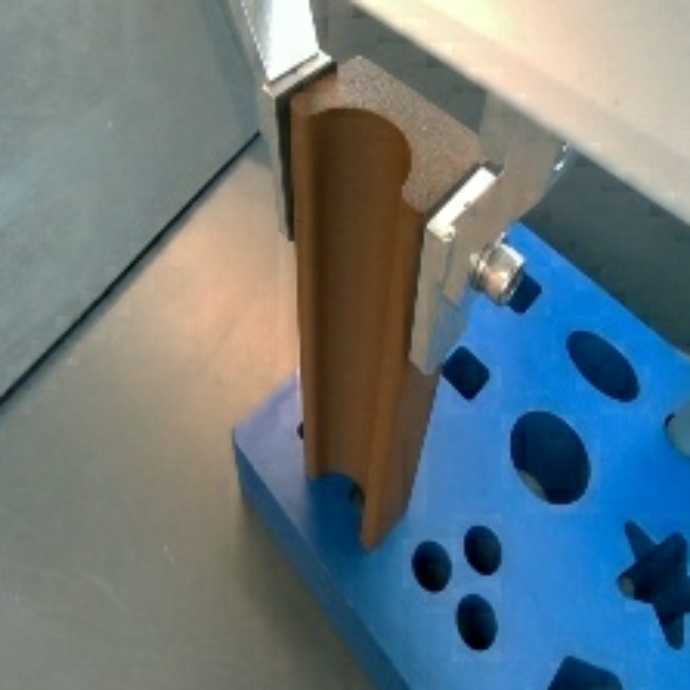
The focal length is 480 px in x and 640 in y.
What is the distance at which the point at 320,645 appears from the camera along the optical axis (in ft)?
0.819

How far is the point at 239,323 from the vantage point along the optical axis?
1.141ft

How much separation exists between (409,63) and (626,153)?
34.8 cm

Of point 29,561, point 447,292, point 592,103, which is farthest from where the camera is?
point 29,561

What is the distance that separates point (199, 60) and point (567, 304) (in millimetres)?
335

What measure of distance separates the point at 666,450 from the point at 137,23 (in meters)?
0.434

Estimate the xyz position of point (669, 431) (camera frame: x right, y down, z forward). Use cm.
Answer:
(18.1, 3.6, 26.7)

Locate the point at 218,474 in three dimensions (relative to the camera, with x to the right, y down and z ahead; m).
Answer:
(-0.077, 0.059, 0.291)

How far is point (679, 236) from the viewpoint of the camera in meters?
0.342

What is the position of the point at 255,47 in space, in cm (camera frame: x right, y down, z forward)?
(-2.2, -5.6, 12.2)

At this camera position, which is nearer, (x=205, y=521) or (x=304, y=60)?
(x=304, y=60)

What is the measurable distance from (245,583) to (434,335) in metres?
0.189

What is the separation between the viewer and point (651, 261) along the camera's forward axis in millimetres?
355

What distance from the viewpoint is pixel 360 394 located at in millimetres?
178

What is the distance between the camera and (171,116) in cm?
39.8

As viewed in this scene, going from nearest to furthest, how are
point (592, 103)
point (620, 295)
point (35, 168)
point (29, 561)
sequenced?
point (592, 103), point (29, 561), point (35, 168), point (620, 295)

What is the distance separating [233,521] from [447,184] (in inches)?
8.55

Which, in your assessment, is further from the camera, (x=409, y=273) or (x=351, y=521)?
(x=351, y=521)

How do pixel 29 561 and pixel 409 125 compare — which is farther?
pixel 29 561

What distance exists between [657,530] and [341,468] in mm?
163

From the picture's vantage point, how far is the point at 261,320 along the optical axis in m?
0.351

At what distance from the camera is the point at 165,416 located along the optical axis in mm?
308

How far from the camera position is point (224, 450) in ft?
0.983
